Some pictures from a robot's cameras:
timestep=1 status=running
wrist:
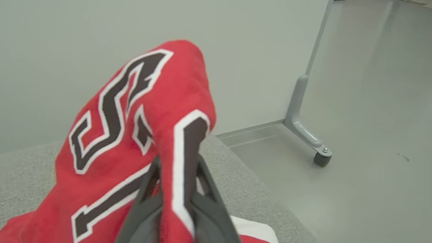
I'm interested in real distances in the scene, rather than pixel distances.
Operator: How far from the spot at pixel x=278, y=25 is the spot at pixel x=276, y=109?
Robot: 29 centimetres
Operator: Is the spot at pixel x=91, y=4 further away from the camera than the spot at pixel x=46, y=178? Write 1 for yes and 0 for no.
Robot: 1
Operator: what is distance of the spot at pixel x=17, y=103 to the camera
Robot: 55 centimetres
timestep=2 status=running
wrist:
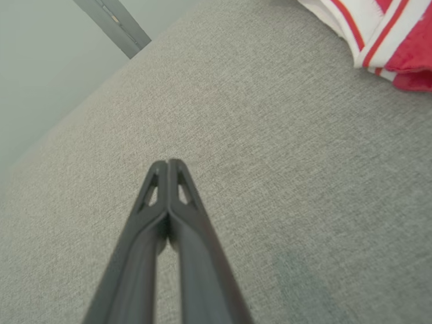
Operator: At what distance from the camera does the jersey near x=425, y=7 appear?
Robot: 16 centimetres
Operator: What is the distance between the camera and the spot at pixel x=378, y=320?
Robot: 13 centimetres
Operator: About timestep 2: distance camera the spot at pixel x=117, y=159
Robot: 26 centimetres
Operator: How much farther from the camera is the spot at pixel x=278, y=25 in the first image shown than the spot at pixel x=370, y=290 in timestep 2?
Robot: 67 centimetres
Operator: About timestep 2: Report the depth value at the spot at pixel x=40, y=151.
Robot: 40 centimetres
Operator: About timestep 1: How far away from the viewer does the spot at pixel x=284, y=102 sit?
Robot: 100 centimetres
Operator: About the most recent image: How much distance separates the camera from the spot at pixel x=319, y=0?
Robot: 21 centimetres
